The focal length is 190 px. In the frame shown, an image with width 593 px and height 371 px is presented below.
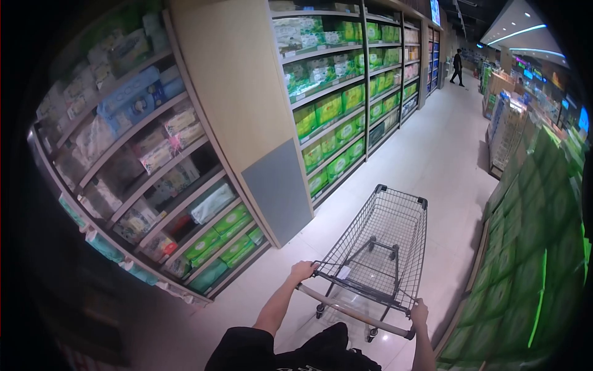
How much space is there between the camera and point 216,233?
1368 millimetres

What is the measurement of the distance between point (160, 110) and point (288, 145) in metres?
0.87

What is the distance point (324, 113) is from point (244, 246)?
140.0 centimetres

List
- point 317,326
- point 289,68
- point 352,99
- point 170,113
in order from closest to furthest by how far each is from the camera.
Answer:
point 170,113 → point 289,68 → point 317,326 → point 352,99

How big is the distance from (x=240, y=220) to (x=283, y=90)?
3.388 feet

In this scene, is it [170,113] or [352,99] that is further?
[352,99]

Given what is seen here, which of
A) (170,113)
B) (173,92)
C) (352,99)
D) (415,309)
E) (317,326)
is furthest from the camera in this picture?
(352,99)

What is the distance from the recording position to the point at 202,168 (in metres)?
1.55

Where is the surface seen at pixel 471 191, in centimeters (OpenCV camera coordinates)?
(211.0, -4.3, 174.6)

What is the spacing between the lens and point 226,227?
1.41 m

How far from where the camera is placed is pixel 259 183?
1292 mm

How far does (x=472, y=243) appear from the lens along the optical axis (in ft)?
4.21

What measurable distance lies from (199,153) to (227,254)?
36.75 inches

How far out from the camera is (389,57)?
5.854 feet

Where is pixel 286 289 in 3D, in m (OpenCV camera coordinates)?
(-0.058, 0.289, 0.531)

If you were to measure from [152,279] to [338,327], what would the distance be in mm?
1327

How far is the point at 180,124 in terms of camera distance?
2.740 feet

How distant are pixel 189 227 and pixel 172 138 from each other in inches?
27.22

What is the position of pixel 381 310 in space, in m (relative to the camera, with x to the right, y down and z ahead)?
(0.642, 0.983, 1.300)

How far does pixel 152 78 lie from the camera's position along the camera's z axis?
56.6 centimetres

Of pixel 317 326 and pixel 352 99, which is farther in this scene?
pixel 352 99

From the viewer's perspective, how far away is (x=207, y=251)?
1367 mm

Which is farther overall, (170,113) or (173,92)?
(170,113)
